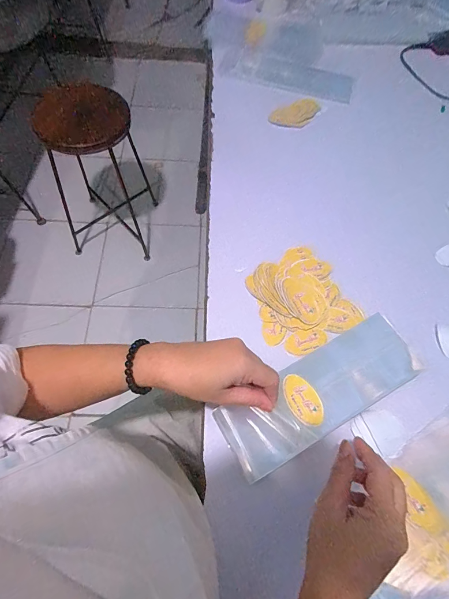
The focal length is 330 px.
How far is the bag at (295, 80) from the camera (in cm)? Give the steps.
Edges: (224, 58), (352, 92)
Physical size ≈ 29.1 cm
Size in the image = √((352 - 224)² + (92 - 58)²) = 132 px
Distance from the camera = focal length × physical size / size in the image = 330 × 29.1 / 132 = 72.8 cm
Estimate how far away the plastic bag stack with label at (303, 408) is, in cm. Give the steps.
Edges: (230, 447), (405, 342)
Physical size ≈ 25.8 cm
Size in the image = √((405 - 230)² + (447 - 342)²) = 204 px
Distance from the camera = focal length × physical size / size in the image = 330 × 25.8 / 204 = 41.7 cm
